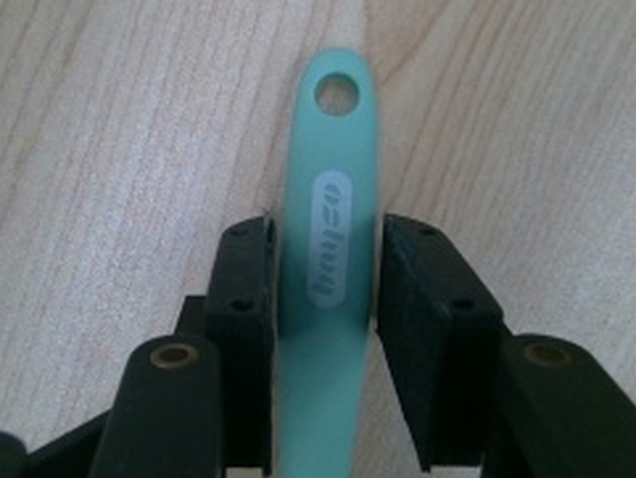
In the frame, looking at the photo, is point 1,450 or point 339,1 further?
point 339,1

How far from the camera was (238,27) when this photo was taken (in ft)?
0.354

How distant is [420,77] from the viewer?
0.111 metres

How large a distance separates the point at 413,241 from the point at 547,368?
2.6cm

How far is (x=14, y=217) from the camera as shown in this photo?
107 mm

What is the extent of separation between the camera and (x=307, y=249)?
9.0 cm

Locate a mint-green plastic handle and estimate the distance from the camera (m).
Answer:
(325, 220), 0.090 m

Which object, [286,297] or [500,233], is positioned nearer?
[286,297]

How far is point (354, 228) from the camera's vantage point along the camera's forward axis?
0.299ft

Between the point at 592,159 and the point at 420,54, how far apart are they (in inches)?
1.54

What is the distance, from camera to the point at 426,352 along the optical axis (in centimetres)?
7.8

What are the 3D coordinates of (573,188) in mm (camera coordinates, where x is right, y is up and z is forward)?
(49, 10, 116)

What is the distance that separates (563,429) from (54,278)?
0.301 ft

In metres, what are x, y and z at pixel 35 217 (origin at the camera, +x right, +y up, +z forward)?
(-0.055, 0.004, 0.108)

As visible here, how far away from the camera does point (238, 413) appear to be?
75 millimetres

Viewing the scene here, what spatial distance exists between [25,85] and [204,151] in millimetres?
37

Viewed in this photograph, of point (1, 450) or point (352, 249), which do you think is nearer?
point (1, 450)

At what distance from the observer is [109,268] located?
11.0cm
